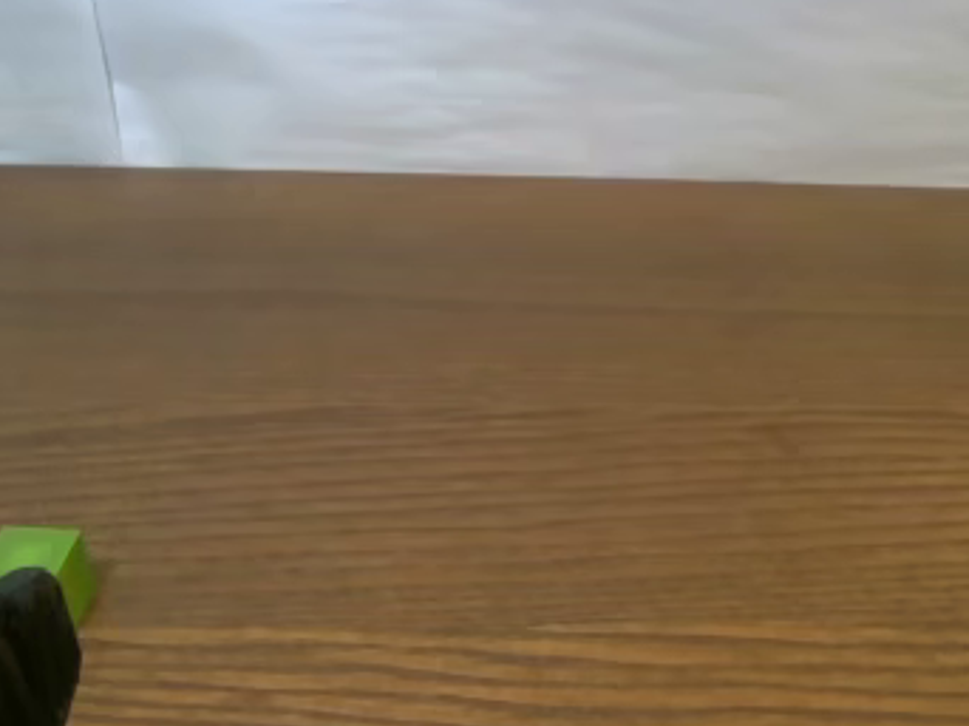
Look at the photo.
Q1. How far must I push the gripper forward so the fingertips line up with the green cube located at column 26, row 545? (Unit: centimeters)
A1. 15.7 cm

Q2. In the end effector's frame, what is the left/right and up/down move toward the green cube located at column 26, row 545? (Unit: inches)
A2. left 6.5 in / down 5.0 in

